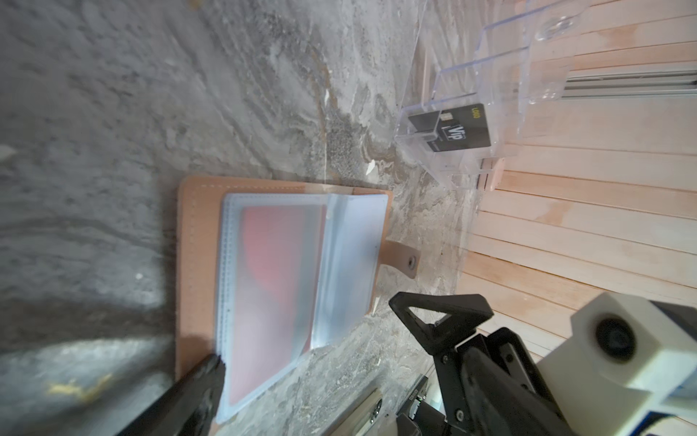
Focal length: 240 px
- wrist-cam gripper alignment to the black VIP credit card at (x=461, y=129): Right by 10 cm, then up by 6 cm
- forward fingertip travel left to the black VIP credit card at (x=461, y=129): 16 cm
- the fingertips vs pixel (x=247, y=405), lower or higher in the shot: Higher
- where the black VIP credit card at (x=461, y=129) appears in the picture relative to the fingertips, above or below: Above
